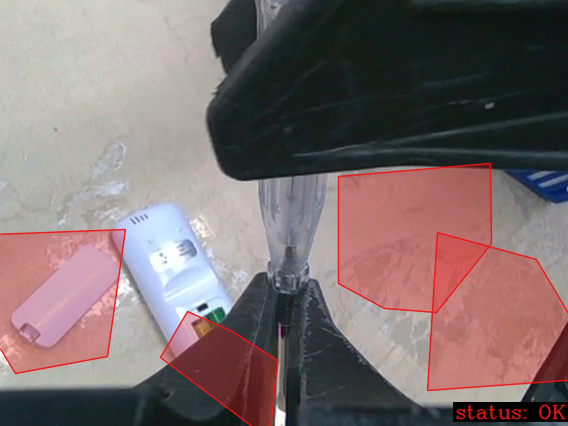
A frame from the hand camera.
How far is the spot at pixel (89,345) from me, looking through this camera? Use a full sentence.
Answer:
The camera's distance to the spot at pixel (89,345) comes out to 12.0 inches.
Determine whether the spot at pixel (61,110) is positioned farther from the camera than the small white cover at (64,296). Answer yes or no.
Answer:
Yes.
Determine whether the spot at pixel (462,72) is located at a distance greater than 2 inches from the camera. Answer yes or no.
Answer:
Yes.
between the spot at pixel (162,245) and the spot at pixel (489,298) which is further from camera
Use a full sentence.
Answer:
Between the spot at pixel (162,245) and the spot at pixel (489,298), the more distant from the lens is the spot at pixel (489,298).
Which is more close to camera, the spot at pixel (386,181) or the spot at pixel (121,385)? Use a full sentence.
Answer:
Between the spot at pixel (121,385) and the spot at pixel (386,181), the nearer to the camera turns out to be the spot at pixel (121,385).
